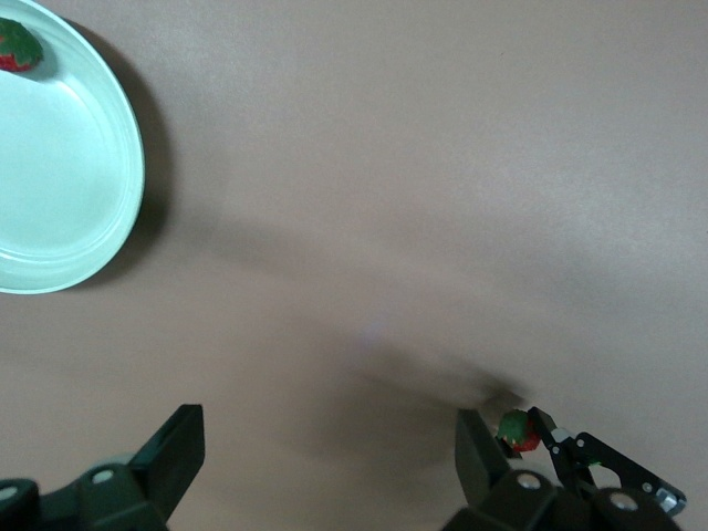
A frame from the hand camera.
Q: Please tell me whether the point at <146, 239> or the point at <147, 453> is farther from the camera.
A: point at <146, 239>
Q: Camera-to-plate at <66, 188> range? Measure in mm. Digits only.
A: 309
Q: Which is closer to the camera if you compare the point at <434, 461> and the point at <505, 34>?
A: point at <505, 34>
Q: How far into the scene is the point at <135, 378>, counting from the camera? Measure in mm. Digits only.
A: 357
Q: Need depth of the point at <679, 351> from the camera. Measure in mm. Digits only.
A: 343
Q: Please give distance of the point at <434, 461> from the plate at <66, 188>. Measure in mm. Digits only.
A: 366
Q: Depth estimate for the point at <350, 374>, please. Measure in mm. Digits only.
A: 353
